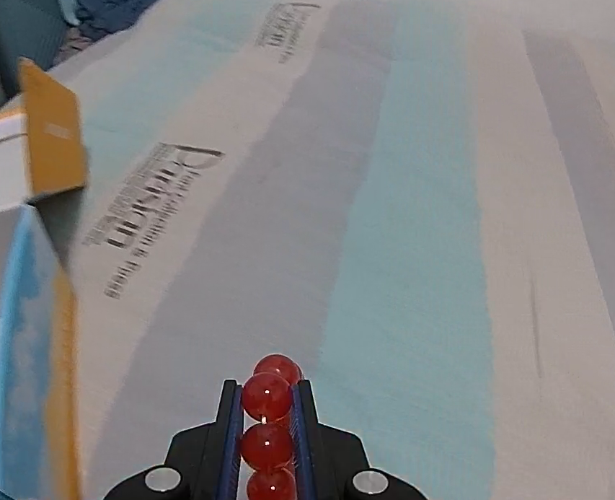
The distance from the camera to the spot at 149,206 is 0.480 m.
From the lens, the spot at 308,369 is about 0.339 m away.
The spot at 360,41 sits 0.817 m from the camera.
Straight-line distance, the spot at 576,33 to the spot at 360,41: 0.601 m.
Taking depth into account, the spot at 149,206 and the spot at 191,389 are 0.242 m apart.
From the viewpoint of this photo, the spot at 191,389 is 0.320 m away.
